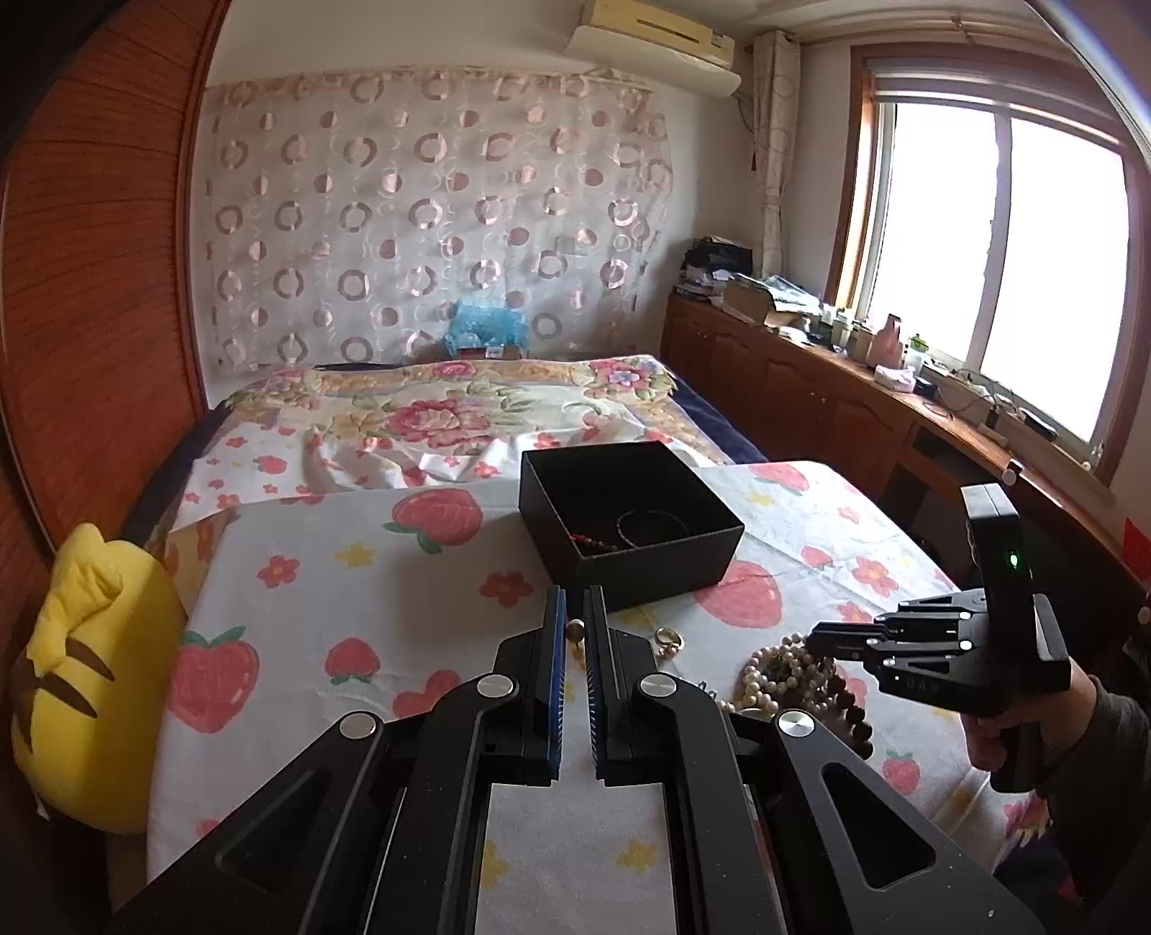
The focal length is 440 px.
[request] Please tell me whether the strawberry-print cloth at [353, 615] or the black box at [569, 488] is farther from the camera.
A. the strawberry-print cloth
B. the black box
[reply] B
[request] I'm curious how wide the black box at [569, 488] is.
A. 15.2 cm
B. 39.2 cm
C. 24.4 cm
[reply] A
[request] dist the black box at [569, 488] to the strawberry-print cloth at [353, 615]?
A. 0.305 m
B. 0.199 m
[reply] B
